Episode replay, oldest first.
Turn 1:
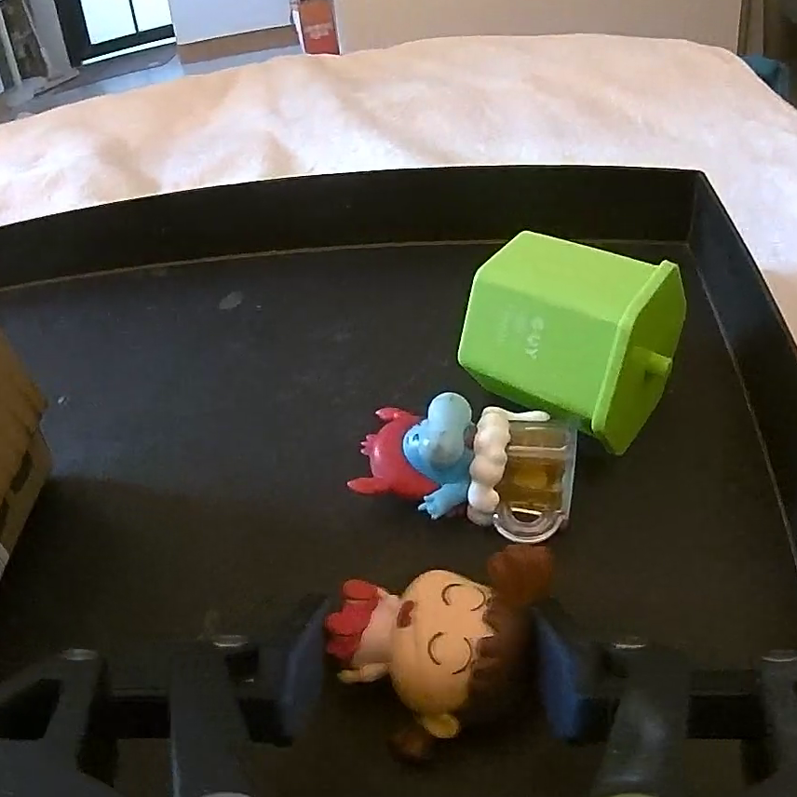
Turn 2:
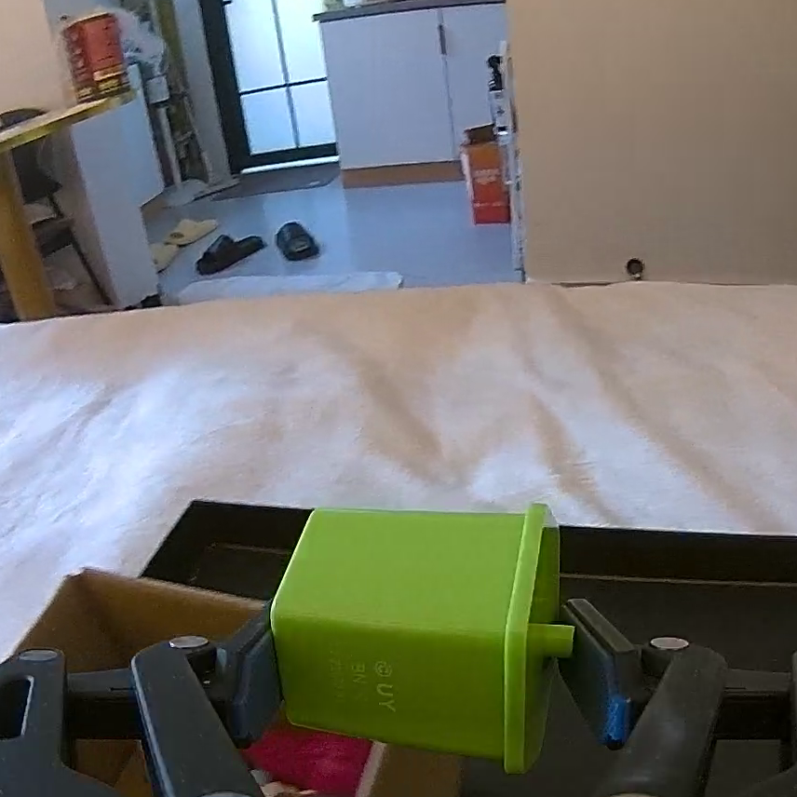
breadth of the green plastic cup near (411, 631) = 5.1 cm
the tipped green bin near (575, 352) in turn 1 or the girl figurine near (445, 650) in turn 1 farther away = the tipped green bin
